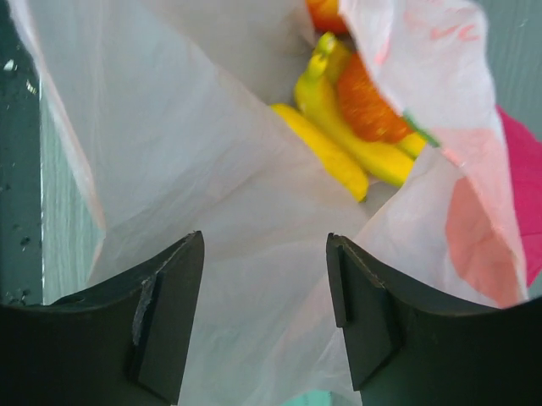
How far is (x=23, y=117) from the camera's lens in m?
0.258

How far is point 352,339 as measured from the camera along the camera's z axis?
0.113 metres

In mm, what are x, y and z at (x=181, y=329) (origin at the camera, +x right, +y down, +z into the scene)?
(-32, 45, 116)

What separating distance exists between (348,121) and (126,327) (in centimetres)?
24.0

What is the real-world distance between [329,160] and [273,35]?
0.407ft

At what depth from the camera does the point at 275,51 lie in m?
0.300

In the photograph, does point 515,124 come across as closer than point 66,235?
No

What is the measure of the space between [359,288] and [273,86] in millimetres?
243

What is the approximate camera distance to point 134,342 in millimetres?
79

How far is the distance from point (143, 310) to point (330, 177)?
23.0 centimetres

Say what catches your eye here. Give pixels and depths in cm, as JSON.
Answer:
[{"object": "orange round fruit", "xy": [368, 101], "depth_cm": 25.2}]

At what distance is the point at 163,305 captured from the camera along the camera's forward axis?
3.86 inches

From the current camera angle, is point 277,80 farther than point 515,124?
No

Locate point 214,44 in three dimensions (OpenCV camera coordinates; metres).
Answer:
(-0.050, -0.136, 0.284)

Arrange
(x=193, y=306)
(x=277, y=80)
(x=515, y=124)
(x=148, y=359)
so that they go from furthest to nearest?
1. (x=515, y=124)
2. (x=277, y=80)
3. (x=193, y=306)
4. (x=148, y=359)

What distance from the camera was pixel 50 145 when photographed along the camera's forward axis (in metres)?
0.265

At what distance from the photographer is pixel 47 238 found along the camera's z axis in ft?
0.910

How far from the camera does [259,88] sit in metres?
0.302
